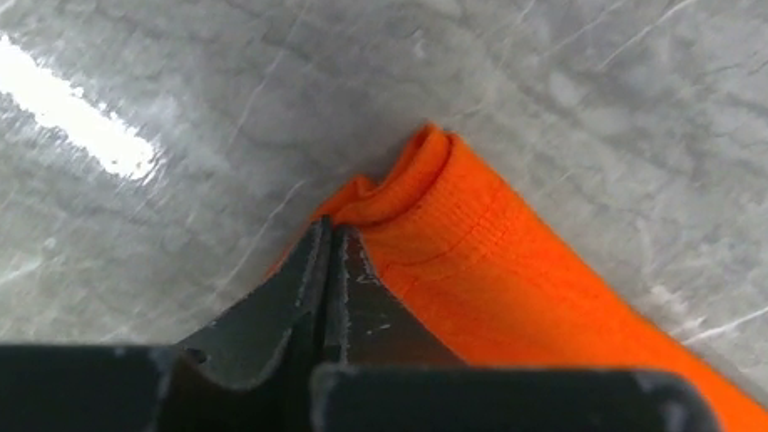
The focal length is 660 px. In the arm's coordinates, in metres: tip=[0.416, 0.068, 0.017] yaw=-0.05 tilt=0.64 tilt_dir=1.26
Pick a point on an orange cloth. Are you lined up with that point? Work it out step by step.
Orange cloth: at (454, 240)
Spot straight below the gripper: (331, 231)
Gap right in the image ≈ 0.028 m
Gap up in the image ≈ -0.002 m
Image right, in the arm's axes = (cos(yaw), sin(yaw)) = (cos(-0.05), sin(-0.05)) = (0.999, -0.050)
Image up, in the arm's axes = (-sin(yaw), cos(yaw)) = (0.050, 0.999)
Move = gap right × image right + gap up × image up = 0.028 × (0.999, -0.050) + (-0.002) × (0.050, 0.999) = (0.028, -0.003) m
New position = tip + move = (0.416, 0.068) + (0.028, -0.003) = (0.444, 0.065) m
Length of the move = √(0.028² + (-0.003)²) = 0.028 m
Lined up (within 0.02 m)? 0.028 ≥ 0.02, so no
